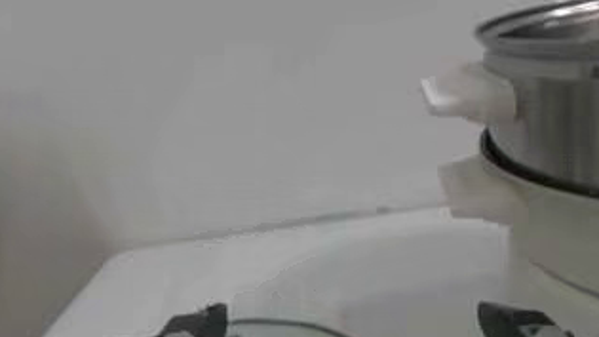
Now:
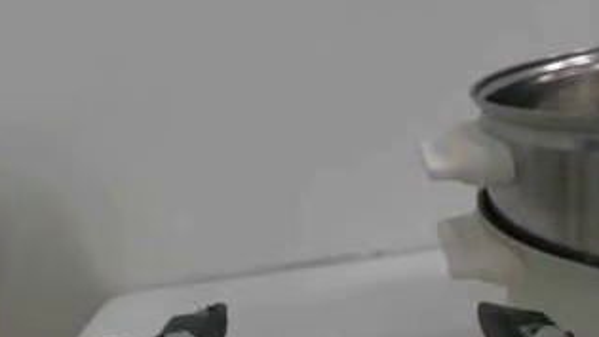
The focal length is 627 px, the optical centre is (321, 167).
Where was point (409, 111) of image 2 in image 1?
[414, 65]
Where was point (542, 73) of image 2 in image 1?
[549, 18]
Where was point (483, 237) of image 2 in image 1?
[486, 176]
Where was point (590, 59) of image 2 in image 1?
out of view
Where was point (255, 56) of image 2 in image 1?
[258, 8]
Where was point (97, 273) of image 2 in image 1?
[102, 225]
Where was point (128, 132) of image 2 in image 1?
[130, 85]
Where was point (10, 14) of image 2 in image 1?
out of view
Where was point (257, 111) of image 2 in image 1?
[260, 64]
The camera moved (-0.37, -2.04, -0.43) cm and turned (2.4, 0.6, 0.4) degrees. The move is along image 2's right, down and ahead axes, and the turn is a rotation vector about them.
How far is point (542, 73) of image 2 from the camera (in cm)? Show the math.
Same point in image 1: (549, 18)
Lens distortion: small
With the camera's turn undone = (549, 18) rotated by (-2.4, -0.6, -0.4) degrees = (539, 44)
Parallax in y = 44 - 73 = -29 px
Pixels from centre = 44 - 167 = -123 px
Depth = (focal length * move down - pixels from centre * move ahead) / parallax = (627 * (-2.04) - (-123) * (-0.43)) / (-29) = (-1279.08 - 52.89) / (-29) = -1331.97 / (-29) = 45.9 cm
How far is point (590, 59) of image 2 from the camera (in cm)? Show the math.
Same point in image 1: out of view, so can't triangulate
Depth: about 46.4 cm
